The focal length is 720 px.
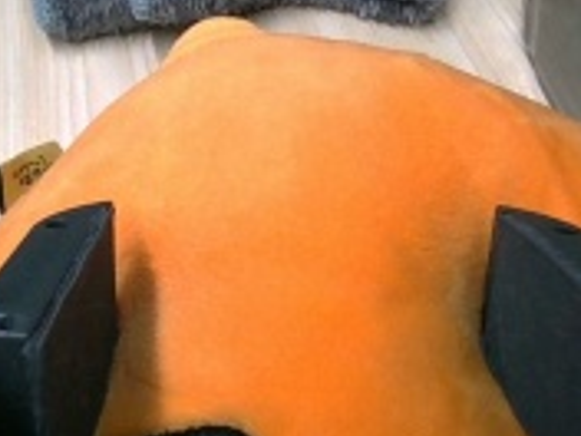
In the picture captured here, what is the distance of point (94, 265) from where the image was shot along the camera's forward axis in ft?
0.274

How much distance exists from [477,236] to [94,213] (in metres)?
0.056

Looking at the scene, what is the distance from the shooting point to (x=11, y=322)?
0.068 m

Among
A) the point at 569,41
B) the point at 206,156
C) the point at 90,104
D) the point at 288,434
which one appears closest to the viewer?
the point at 288,434

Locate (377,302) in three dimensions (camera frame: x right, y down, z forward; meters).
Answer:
(0.011, 0.011, 0.097)

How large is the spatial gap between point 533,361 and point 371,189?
32 millimetres

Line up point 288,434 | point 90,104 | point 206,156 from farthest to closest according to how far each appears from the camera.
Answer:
point 90,104, point 206,156, point 288,434

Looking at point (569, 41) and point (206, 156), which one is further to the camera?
point (569, 41)

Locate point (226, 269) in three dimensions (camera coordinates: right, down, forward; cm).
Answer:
(-0.9, 0.7, 9.7)

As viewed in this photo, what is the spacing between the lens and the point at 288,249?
98 mm

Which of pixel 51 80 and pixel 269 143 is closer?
pixel 269 143

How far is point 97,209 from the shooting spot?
92mm

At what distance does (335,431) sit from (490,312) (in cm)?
2.8

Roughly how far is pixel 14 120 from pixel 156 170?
5.94 inches

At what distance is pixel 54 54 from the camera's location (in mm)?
257

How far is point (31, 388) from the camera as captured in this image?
66 mm

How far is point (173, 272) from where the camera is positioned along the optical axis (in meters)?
0.097

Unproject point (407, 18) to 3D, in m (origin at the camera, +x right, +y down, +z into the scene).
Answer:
(0.039, -0.068, 0.248)

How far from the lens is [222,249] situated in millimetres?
98

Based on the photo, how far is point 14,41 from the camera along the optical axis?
0.263 m

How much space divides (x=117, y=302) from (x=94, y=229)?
1.1 cm

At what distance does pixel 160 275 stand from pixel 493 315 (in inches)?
1.77

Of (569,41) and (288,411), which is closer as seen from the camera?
(288,411)
